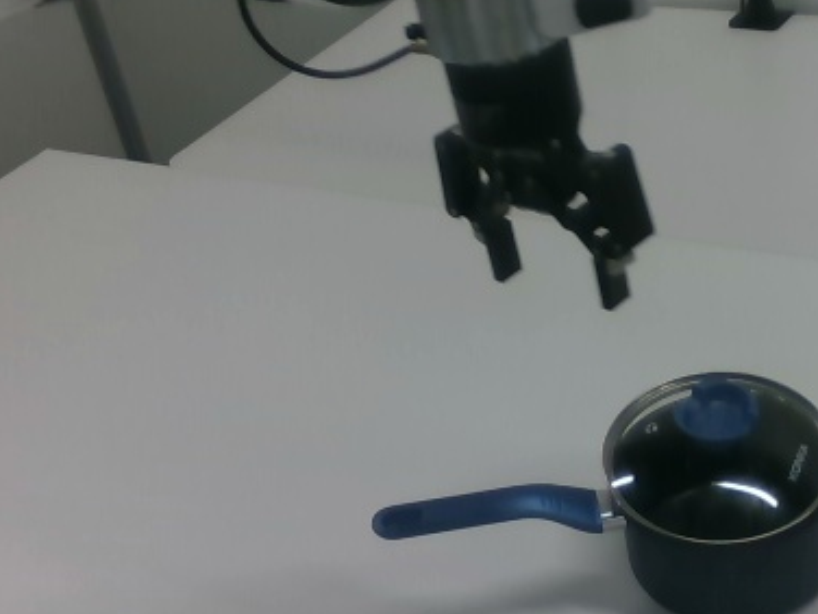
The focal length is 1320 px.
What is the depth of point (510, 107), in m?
0.737
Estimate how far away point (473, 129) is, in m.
0.753
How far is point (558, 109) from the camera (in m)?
0.747
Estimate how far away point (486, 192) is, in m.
0.808
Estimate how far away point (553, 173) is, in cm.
76.7
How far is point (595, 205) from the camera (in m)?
0.782
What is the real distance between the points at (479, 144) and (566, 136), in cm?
5.0
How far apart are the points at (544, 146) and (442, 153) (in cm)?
9.2
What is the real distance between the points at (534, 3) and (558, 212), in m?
0.127
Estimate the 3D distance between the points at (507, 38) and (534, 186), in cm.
9.7
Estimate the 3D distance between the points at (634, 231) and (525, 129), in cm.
8.7
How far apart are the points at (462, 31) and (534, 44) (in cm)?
3.9
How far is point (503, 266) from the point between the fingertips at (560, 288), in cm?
4.4
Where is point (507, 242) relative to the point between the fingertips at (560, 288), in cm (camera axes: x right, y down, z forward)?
-3.4, -3.0, 1.9
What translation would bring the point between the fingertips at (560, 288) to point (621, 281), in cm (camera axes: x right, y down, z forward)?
3.7, -0.4, -4.7
